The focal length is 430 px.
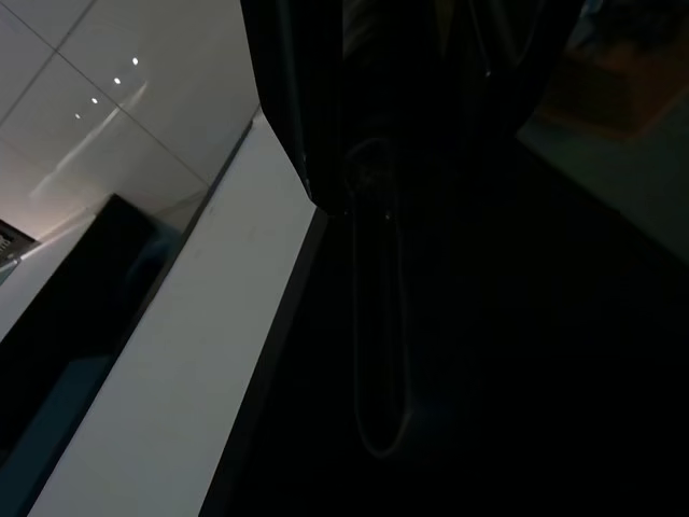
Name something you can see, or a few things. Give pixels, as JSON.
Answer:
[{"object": "slotted handle", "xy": [377, 323]}]

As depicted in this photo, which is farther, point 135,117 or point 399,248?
point 135,117

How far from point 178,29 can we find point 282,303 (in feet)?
2.14

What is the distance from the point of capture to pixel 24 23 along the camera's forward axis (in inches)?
34.01

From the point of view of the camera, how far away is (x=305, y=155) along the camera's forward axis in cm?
6.9

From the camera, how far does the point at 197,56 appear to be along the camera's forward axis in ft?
2.73

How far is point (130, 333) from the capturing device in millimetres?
673

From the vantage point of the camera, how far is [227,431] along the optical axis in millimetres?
377

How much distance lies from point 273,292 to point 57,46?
82.5 cm

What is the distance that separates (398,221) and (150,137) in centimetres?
110.8

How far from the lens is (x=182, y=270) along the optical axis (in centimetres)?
70.4

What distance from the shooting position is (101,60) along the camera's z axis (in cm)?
88.9

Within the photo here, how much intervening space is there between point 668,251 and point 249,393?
923mm

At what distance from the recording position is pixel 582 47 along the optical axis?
742 mm

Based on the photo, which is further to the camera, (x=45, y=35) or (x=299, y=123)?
(x=45, y=35)

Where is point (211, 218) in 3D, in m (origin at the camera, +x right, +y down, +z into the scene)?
(-0.240, -0.087, 0.774)

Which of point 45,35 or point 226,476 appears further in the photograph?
point 45,35

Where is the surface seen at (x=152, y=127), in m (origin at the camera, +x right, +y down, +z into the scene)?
(-0.450, -0.326, 0.996)
